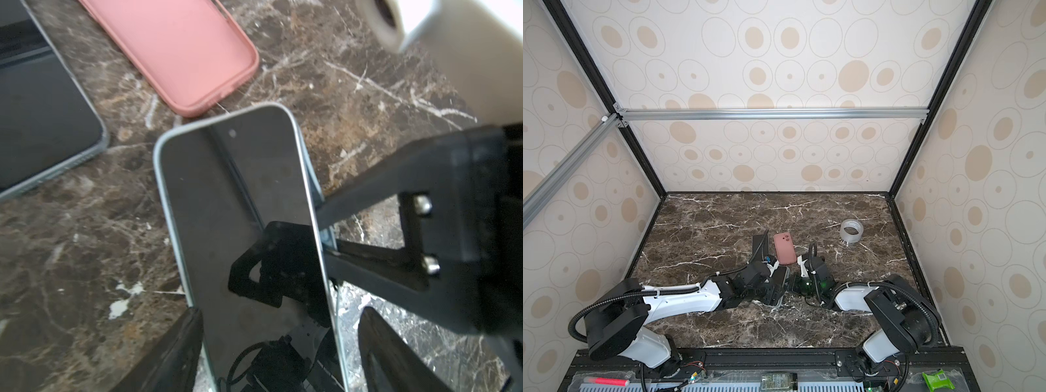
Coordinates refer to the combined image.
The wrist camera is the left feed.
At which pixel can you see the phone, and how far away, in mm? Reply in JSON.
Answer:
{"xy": [240, 203], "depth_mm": 104}

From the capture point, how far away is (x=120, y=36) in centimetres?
15.2

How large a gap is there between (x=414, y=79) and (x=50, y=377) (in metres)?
0.33

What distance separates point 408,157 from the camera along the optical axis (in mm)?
72

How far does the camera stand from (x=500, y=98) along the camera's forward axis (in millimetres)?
69

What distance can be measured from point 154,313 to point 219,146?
0.10 metres

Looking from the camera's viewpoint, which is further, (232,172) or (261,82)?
(261,82)

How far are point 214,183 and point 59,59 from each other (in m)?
0.12

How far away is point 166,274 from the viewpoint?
137mm

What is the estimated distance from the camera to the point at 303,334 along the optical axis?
103 mm

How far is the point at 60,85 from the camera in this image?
136 millimetres

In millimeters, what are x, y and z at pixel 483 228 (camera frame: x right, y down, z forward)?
(70, 10, 64)

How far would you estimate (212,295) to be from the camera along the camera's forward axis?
0.11m

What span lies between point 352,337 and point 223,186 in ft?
0.44

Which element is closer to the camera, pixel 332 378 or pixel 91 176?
pixel 332 378

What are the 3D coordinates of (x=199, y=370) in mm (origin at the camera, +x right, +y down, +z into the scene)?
(-36, 95, 131)

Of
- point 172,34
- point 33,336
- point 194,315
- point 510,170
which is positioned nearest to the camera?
point 510,170

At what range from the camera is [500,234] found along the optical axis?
6.2cm
